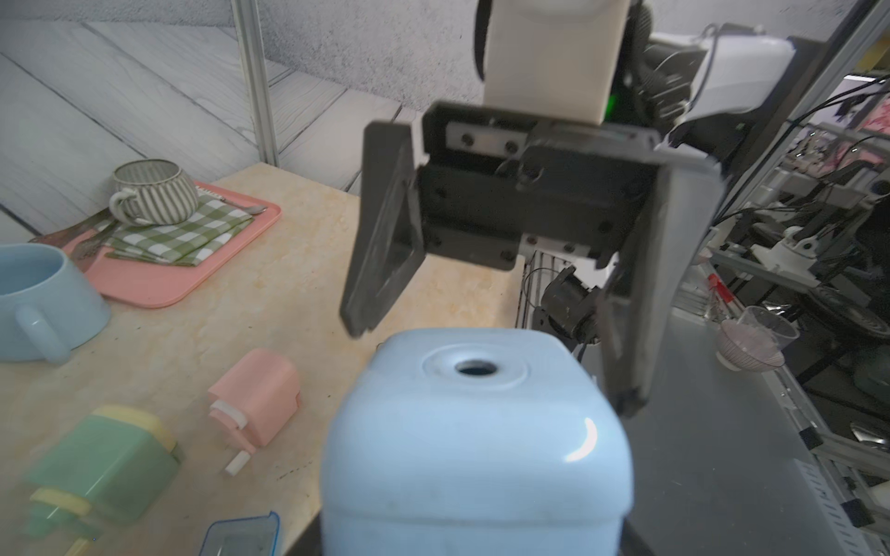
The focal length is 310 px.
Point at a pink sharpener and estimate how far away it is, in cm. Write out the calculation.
Position in the image: (255, 396)
Edges: (221, 378), (275, 434)
Size in pixels = sqrt((275 - 221)^2 + (434 - 378)^2) = 78 px
Physical size ≈ 8.0 cm
Distance = focal length * physical size / size in pixels = 310 * 8.0 / 78 = 31.8 cm
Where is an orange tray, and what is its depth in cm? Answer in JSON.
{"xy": [143, 284], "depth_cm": 43.5}
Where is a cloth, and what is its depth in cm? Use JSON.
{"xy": [181, 244], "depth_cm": 48.2}
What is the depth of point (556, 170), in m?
0.123
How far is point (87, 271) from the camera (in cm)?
43.1
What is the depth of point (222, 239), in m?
0.520
